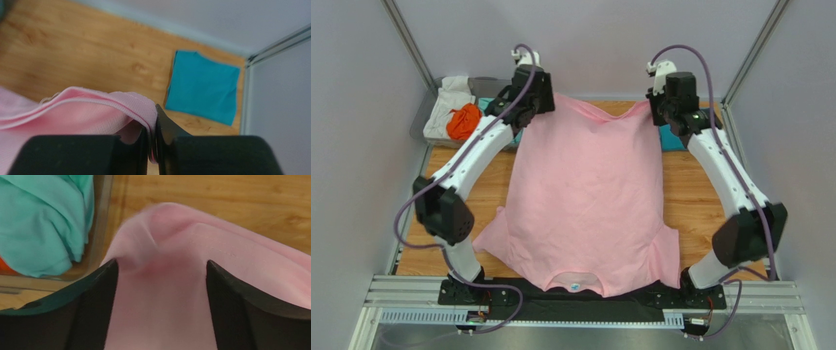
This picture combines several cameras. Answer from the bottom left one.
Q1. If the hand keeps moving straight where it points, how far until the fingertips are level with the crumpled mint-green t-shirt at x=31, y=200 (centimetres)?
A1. approximately 17.8 centimetres

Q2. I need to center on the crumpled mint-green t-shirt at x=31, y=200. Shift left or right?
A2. left

